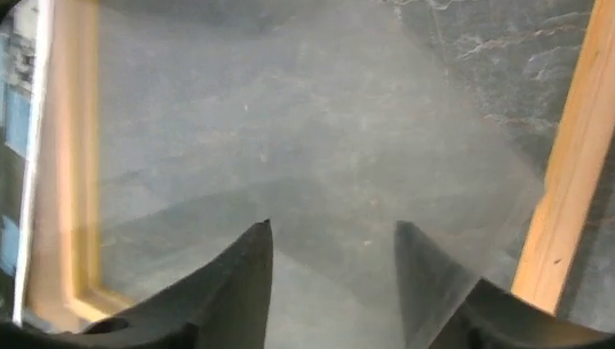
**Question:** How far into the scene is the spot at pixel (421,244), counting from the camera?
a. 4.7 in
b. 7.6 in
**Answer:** a. 4.7 in

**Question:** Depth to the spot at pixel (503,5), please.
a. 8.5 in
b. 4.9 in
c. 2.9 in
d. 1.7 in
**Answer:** a. 8.5 in

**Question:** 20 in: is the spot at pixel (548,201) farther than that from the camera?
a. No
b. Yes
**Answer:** a. No

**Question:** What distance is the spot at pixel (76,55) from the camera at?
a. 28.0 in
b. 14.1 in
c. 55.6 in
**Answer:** b. 14.1 in

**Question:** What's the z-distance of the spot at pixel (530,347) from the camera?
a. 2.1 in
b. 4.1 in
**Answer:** a. 2.1 in

